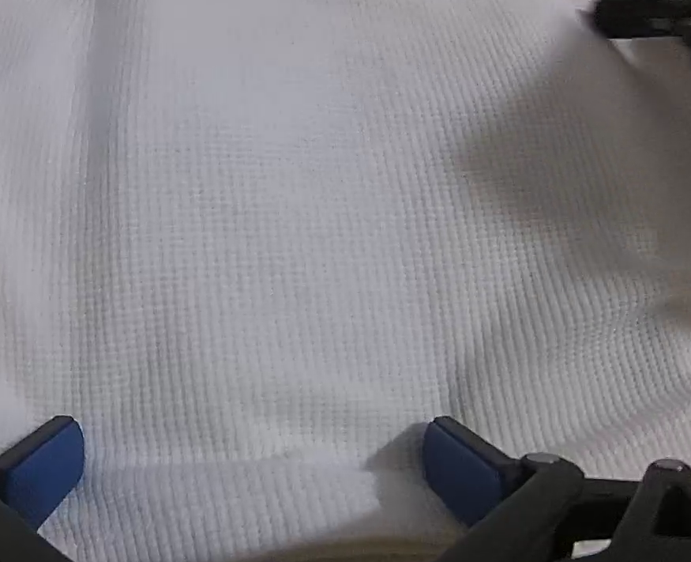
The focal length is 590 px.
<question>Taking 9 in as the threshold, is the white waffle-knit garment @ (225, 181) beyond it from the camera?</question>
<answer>No</answer>
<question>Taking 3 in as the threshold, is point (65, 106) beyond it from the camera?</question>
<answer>Yes</answer>
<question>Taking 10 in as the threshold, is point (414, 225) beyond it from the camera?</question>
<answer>No</answer>
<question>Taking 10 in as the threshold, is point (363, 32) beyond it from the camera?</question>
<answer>No</answer>
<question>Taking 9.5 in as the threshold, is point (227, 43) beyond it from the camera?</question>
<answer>No</answer>
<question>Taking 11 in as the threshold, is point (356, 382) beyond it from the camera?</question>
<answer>No</answer>
